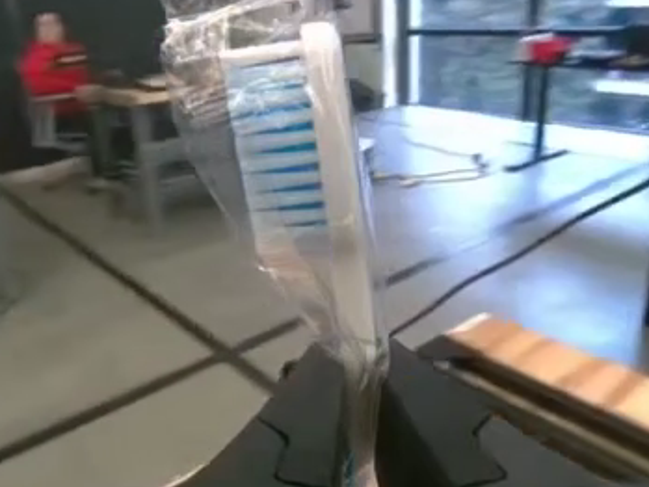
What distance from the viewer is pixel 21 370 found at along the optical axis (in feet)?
7.386

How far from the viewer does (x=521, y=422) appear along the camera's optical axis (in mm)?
614

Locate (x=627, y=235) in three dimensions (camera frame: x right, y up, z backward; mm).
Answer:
(1616, 43, -3265)

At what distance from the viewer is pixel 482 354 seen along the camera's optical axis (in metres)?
0.723

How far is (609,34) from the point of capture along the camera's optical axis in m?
3.944

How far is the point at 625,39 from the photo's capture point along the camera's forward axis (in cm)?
384.1

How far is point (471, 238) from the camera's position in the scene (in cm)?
332.0

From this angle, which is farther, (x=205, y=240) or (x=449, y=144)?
(x=449, y=144)

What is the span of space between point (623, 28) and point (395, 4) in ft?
6.510

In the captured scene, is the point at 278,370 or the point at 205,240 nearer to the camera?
the point at 278,370

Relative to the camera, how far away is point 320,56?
0.234 ft

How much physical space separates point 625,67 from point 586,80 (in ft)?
1.600

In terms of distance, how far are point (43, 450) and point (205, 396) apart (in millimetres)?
534

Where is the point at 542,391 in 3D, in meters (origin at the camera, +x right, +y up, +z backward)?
(0.232, -0.159, -0.649)

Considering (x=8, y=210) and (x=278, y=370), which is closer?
(x=278, y=370)

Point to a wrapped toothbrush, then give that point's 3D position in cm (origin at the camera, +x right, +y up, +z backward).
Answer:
(291, 138), at (-0.4, 1.3, -7.4)

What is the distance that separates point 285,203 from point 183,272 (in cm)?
305.8

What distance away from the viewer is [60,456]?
1803 mm
